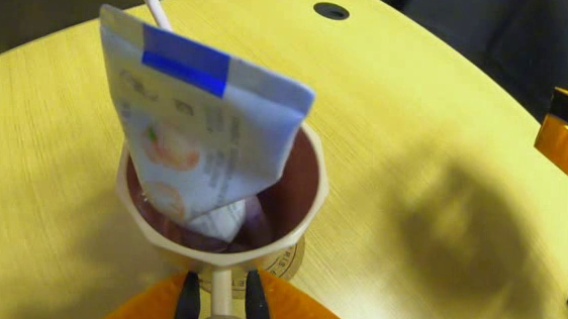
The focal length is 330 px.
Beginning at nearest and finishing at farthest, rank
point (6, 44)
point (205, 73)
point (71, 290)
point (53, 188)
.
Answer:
1. point (205, 73)
2. point (71, 290)
3. point (53, 188)
4. point (6, 44)

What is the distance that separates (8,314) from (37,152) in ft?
0.522

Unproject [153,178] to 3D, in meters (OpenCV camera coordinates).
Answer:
(-0.037, 0.007, 0.087)

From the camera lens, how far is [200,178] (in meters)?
0.086

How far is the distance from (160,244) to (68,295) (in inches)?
5.91

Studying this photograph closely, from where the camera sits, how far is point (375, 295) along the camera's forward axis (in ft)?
0.739

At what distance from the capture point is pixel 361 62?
37.2 centimetres

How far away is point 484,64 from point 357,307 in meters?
0.749

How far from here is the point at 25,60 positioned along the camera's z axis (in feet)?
0.857

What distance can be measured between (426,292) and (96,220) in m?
0.270

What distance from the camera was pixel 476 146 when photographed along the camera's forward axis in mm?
340

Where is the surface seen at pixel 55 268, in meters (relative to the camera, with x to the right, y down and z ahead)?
(-0.156, 0.093, 0.176)

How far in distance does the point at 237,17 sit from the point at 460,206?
1.170 feet

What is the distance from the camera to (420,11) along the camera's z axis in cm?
66.0

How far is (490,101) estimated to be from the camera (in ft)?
1.313

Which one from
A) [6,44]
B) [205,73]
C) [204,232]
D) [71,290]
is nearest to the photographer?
[205,73]

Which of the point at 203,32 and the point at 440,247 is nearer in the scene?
the point at 440,247

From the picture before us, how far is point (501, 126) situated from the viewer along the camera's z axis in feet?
1.233

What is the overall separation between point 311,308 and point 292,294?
0.013m

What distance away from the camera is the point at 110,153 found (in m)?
0.236

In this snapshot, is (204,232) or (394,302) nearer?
(204,232)

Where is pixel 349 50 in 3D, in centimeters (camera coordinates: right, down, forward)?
(8.6, -15.1, 38.0)
